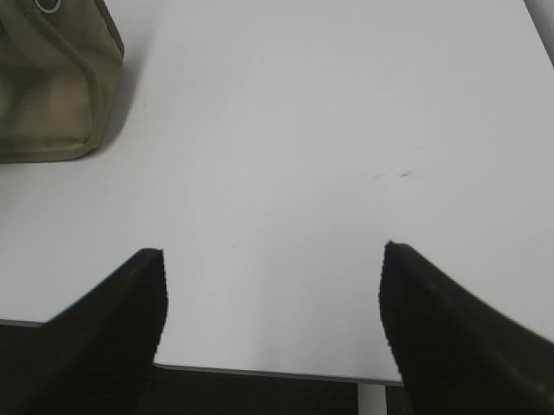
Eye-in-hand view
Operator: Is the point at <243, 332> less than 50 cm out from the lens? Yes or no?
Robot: Yes.
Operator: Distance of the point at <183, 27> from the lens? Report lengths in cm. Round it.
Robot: 51 cm.
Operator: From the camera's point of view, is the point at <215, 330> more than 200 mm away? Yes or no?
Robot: Yes.
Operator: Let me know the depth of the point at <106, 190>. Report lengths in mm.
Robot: 387 mm.
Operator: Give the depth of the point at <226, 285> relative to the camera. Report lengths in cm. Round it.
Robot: 33 cm.
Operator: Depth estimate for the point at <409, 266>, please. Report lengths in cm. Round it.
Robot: 10 cm.
